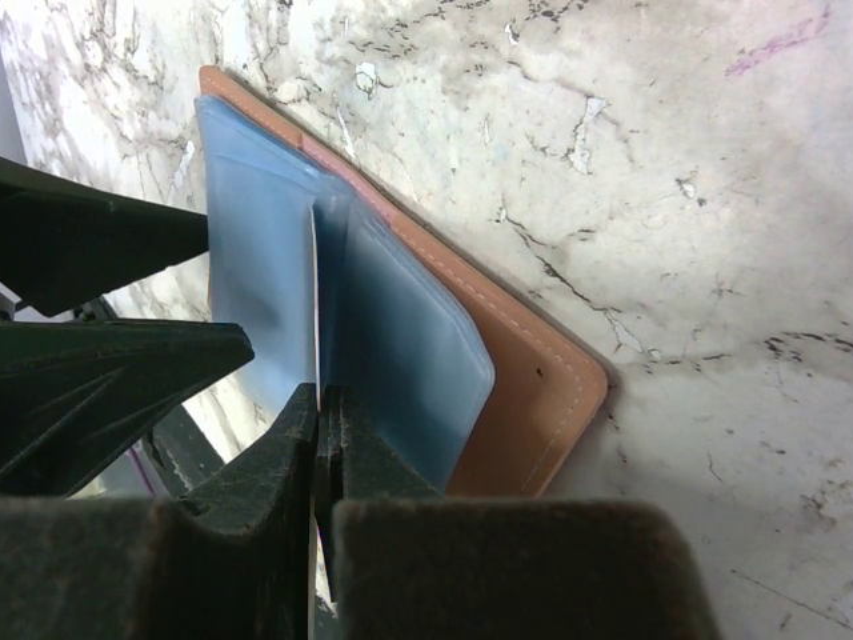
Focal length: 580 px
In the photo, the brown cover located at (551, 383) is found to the right of the gripper.
